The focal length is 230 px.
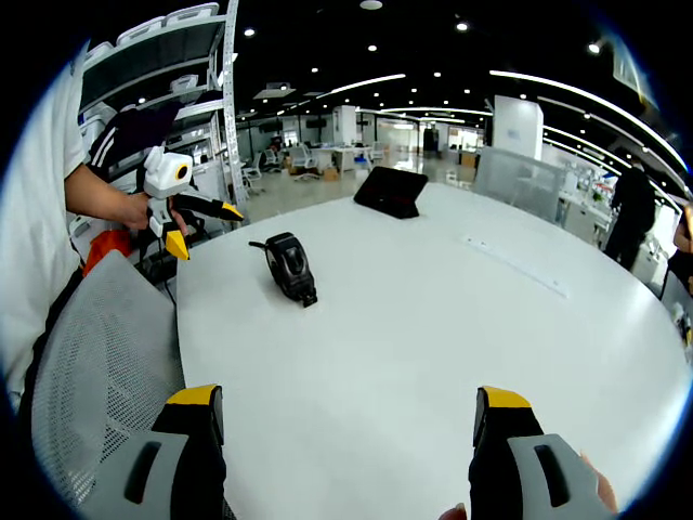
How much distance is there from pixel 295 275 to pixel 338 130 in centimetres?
572.3

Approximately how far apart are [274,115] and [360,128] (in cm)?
224.2

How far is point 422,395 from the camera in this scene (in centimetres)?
19.8

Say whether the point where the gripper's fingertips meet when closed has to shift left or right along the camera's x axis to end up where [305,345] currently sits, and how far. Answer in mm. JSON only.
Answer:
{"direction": "left", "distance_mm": 56}

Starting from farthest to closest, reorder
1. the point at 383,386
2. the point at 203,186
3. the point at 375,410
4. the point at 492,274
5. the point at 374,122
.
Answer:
the point at 374,122 → the point at 203,186 → the point at 492,274 → the point at 383,386 → the point at 375,410

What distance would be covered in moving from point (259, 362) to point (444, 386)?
20.5 cm

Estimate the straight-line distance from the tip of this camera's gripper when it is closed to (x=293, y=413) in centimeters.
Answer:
10.9

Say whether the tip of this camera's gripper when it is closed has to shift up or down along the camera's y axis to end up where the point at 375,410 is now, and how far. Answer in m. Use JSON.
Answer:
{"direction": "down", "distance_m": 0.065}

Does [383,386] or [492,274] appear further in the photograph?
[492,274]

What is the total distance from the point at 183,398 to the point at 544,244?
759 millimetres

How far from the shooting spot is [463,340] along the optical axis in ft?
0.824

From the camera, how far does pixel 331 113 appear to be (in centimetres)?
487.6

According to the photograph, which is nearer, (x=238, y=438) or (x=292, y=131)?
(x=238, y=438)

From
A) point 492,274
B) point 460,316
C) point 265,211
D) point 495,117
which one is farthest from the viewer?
point 495,117

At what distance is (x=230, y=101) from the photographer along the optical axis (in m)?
0.647

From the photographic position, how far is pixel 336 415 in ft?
0.610

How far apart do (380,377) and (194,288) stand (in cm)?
35.9

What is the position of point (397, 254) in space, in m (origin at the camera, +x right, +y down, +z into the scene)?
(0.091, -0.042, 0.425)

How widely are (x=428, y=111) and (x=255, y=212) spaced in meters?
5.226

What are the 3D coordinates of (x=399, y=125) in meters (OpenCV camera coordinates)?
(1.275, -3.906, 4.907)

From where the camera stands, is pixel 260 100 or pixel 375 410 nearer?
pixel 375 410

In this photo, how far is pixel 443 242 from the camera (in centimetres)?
46.8

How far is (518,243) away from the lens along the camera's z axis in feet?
1.550

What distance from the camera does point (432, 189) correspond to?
0.883 meters

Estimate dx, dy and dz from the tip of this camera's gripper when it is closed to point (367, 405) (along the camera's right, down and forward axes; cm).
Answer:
(1.3, 6.2, 6.9)

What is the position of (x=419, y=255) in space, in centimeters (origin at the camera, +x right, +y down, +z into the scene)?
(13.3, -4.0, 42.3)

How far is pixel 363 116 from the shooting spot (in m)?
4.859
